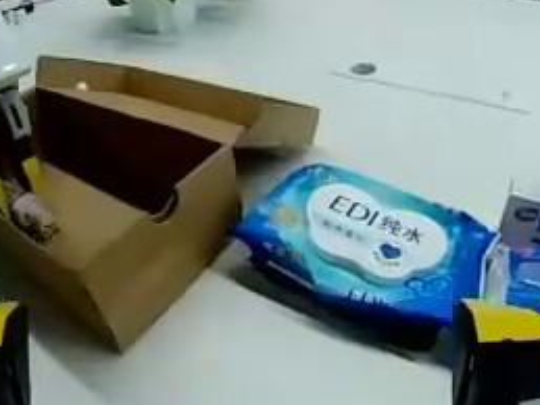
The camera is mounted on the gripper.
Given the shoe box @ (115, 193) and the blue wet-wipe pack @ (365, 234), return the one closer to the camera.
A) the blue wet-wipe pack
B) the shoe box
A

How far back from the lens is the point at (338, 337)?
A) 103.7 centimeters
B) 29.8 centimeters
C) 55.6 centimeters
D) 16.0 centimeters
B

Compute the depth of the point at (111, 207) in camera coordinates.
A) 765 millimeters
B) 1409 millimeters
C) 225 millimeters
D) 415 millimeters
D

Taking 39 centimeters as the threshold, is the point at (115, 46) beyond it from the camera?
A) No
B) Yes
B

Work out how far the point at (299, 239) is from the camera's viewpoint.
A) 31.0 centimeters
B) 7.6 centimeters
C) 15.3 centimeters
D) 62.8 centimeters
A

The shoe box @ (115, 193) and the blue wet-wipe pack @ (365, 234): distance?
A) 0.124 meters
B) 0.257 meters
B

